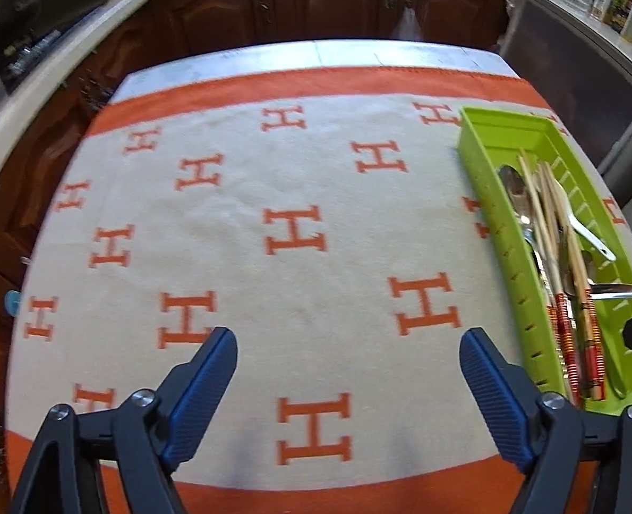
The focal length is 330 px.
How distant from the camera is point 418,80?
0.371 m

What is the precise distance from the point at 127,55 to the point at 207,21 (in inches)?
10.78

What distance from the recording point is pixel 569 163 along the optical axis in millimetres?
244

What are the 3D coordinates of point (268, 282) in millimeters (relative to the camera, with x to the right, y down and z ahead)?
(-35, 19, 240)

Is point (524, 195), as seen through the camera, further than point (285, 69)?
No

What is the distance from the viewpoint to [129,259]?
25.6 centimetres

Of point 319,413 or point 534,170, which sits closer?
point 319,413

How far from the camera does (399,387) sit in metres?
0.197

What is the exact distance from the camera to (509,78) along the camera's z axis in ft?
1.259

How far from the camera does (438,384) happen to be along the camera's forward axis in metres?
0.195

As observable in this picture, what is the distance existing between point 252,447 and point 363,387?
0.083m

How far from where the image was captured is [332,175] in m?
0.289

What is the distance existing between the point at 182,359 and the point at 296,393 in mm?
85

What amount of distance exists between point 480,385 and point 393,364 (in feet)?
0.396

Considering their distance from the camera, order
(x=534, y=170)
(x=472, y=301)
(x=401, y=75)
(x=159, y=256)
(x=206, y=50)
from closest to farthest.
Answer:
(x=472, y=301) → (x=159, y=256) → (x=534, y=170) → (x=401, y=75) → (x=206, y=50)

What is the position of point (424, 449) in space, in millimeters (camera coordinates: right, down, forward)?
(66, 124, 174)

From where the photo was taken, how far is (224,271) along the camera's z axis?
0.246 meters

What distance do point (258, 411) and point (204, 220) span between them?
0.162 metres

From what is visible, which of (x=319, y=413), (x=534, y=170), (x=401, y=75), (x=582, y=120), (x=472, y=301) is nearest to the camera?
(x=319, y=413)

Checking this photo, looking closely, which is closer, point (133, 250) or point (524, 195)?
point (524, 195)

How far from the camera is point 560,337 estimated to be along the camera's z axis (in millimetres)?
181

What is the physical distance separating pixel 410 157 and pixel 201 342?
247mm

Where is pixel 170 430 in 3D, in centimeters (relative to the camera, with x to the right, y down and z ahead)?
(-3.7, 4.2, 6.7)
